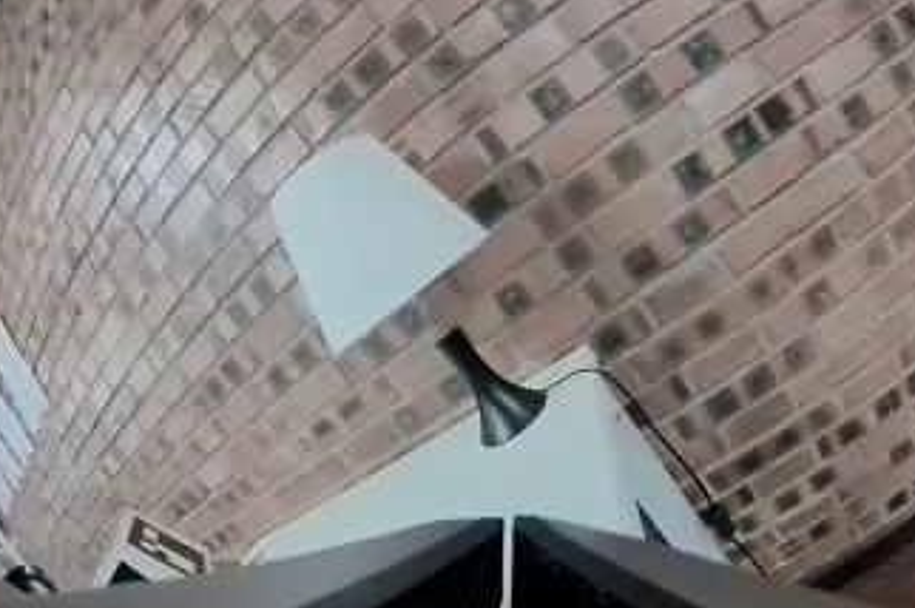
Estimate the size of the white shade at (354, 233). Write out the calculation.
Actual span ≈ 16.5 cm
Opposite edges: (299, 276), (425, 179)
Span in pixels = √((425 - 299)² + (276 - 179)²) = 159 px
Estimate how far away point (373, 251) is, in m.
0.39
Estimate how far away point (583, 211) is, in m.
0.54
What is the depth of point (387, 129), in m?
0.54
